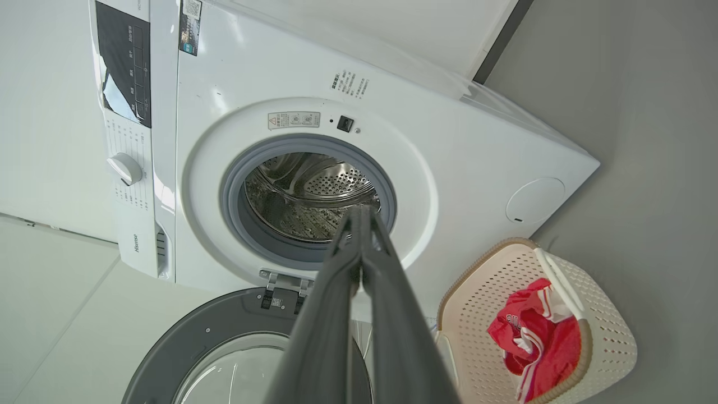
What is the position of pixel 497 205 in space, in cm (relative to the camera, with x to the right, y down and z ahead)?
(27.0, 1.0, 52.7)

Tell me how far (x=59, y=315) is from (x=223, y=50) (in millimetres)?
1324

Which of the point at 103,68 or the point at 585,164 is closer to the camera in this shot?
the point at 103,68

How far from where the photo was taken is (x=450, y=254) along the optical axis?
23.78 inches

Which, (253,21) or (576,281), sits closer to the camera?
(253,21)

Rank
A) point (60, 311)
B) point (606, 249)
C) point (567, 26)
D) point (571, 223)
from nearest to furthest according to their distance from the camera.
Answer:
1. point (606, 249)
2. point (571, 223)
3. point (567, 26)
4. point (60, 311)

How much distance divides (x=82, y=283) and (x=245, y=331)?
43.13 inches

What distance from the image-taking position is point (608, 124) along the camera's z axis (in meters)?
0.51

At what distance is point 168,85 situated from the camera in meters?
0.38

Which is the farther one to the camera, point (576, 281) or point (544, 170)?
point (544, 170)

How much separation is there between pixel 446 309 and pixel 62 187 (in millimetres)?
1583

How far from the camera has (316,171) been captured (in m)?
0.92

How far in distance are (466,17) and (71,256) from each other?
1860 millimetres

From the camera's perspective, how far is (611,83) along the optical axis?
0.53 m

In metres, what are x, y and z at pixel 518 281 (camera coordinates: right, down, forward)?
(0.333, 0.166, 0.563)

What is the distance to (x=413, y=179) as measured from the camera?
50.5cm

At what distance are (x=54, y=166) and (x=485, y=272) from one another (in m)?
1.61

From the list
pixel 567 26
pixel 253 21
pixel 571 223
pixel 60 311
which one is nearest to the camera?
pixel 253 21

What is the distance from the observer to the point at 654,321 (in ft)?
1.24

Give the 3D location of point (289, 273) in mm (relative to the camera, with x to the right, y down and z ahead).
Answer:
(-157, 174, 659)

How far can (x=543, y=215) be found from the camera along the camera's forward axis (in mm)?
549

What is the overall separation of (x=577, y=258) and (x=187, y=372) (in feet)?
2.52

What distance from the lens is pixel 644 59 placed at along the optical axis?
475mm
